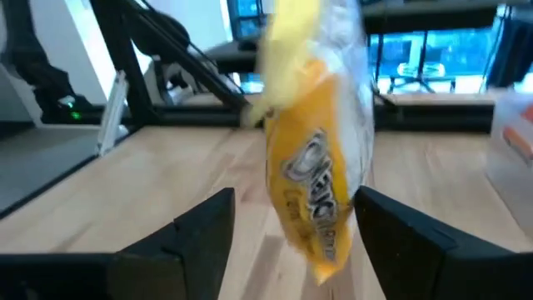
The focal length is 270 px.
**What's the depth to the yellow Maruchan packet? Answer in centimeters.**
10.0 centimetres.

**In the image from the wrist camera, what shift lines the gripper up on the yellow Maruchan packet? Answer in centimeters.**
0.6 centimetres right, 3.7 centimetres up.

